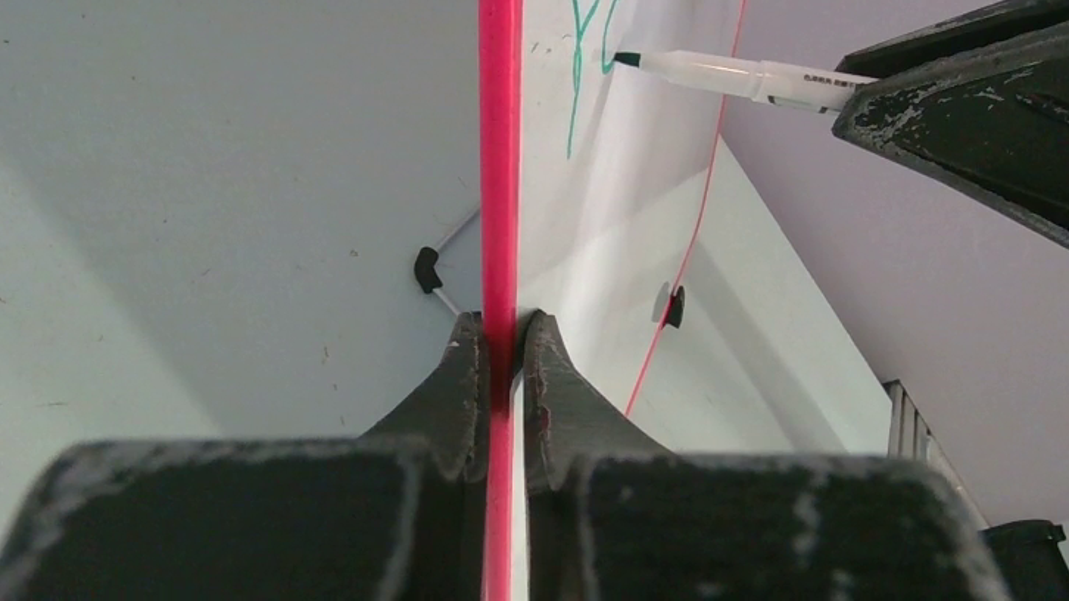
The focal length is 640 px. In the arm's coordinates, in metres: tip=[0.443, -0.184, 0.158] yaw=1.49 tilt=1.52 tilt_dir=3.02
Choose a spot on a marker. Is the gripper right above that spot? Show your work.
Marker: at (782, 84)
Going straight down, the gripper lands at: (260, 478)
Error right in the image ≈ 0.034 m
Error up in the image ≈ 0.054 m
Image right, in the arm's axes = (cos(yaw), sin(yaw)) = (cos(1.49), sin(1.49)) = (0.081, 0.997)
Image up, in the arm's axes = (-sin(yaw), cos(yaw)) = (-0.997, 0.081)
Move = error right × image right + error up × image up = 0.034 × (0.081, 0.997) + 0.054 × (-0.997, 0.081) = (-0.051, 0.038) m
Goal = tip + move = (0.443, -0.184) + (-0.051, 0.038) = (0.392, -0.146) m
Distance to move = √((-0.051)² + 0.038²) = 0.064 m
Lined up (within 0.02 m)? 0.064 ≥ 0.02, so no
